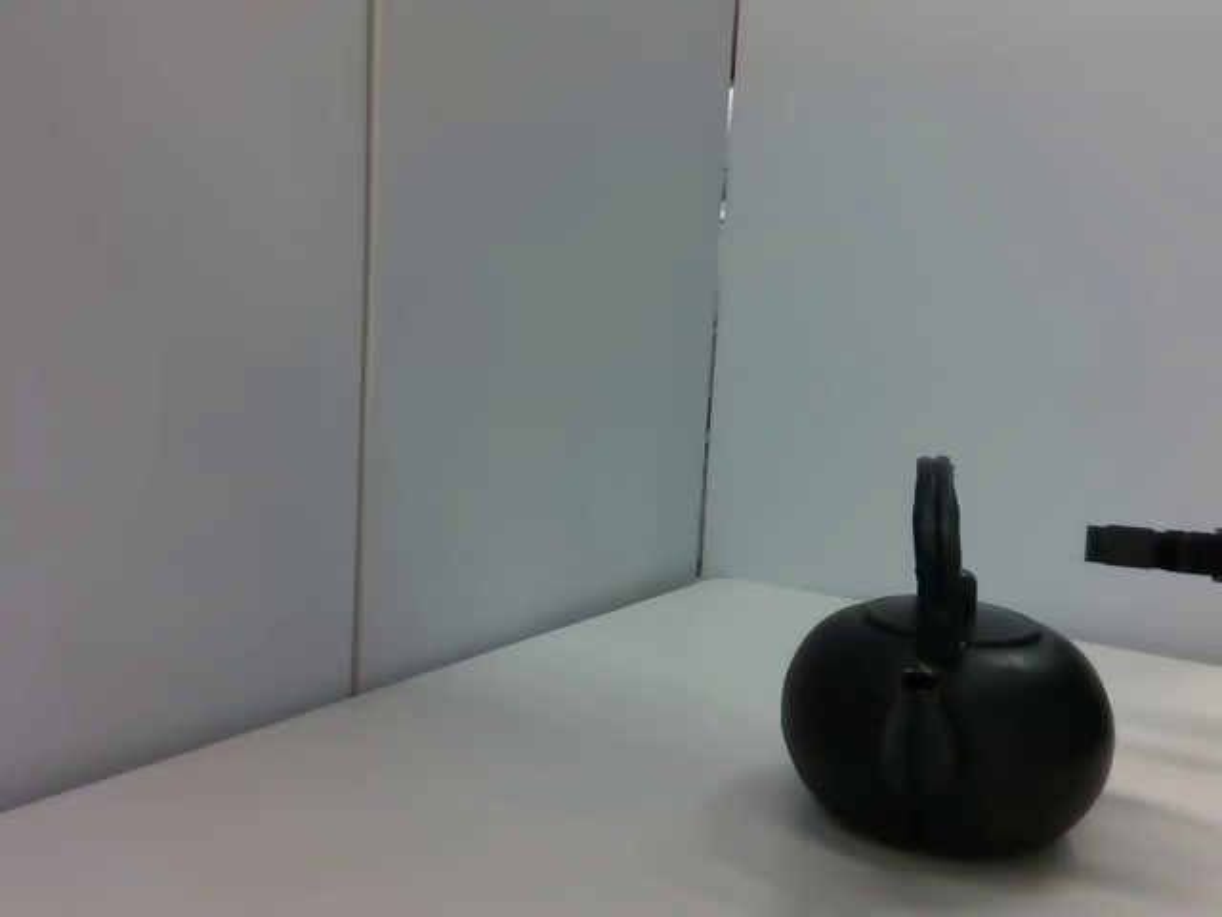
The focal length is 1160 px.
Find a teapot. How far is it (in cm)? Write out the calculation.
Location: (949, 734)
Edges: (800, 779), (1031, 619)
Span in the image = sqrt((1031 - 800)**2 + (779 - 619)**2) = 281 px
Real span ~ 11.4 cm
Distance = focal length * real span / span in the image = 1160 * 11.4 / 281 = 47.1 cm
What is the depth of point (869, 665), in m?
0.458
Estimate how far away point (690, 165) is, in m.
0.885
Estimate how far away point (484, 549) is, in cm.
72.0
